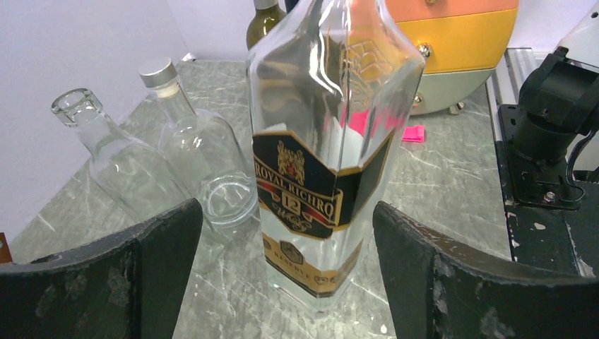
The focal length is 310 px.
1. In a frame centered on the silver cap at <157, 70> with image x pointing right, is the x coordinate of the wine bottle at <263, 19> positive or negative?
positive
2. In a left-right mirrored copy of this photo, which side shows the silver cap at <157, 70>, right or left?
right
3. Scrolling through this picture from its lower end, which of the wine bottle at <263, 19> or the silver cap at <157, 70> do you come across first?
the silver cap
